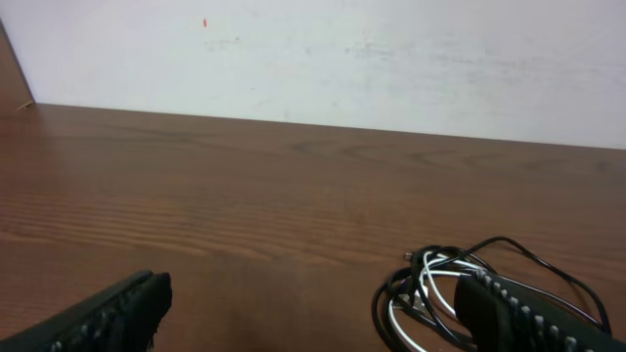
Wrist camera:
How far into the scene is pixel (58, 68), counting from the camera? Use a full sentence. From where the picture was taken, pixel (58, 68) is about 53.6 centimetres away.
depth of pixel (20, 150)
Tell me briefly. The camera depth at pixel (20, 150) is 44.4 centimetres.
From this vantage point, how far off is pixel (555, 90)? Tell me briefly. The camera is separated from pixel (555, 90) by 54.3 centimetres.
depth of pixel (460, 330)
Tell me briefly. In camera coordinates, pixel (460, 330) has a depth of 26.4 centimetres.
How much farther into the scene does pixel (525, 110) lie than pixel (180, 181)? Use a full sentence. From the viewpoint, pixel (525, 110) is farther than pixel (180, 181) by approximately 15.5 centimetres.
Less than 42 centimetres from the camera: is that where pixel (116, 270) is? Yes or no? Yes.
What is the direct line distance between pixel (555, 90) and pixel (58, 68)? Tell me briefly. distance from pixel (555, 90) to pixel (58, 68) is roughly 85.4 centimetres
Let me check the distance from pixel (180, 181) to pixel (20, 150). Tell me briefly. The 3D distance between pixel (180, 181) and pixel (20, 150) comes to 24.9 centimetres.
